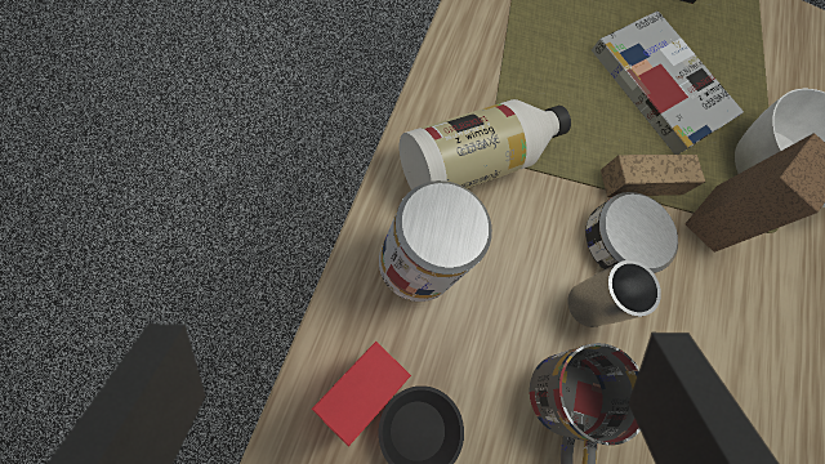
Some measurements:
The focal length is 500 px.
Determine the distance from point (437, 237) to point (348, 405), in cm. about 13.0 centimetres
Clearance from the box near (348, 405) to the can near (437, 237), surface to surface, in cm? about 5.9 centimetres
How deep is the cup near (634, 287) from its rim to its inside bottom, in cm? about 6.8 centimetres
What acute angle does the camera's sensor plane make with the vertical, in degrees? about 68°
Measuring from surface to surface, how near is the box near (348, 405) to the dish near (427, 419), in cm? about 0.8 centimetres
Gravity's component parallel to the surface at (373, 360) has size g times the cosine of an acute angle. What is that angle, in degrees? about 90°
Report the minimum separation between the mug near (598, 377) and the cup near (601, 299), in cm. about 2.7 centimetres
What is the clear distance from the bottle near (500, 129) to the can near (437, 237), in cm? about 1.3 centimetres
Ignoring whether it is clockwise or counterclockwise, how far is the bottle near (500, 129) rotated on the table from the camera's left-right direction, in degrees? about 24°
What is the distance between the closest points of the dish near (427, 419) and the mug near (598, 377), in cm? about 7.0 centimetres
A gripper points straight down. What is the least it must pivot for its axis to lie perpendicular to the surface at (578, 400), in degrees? about 0°
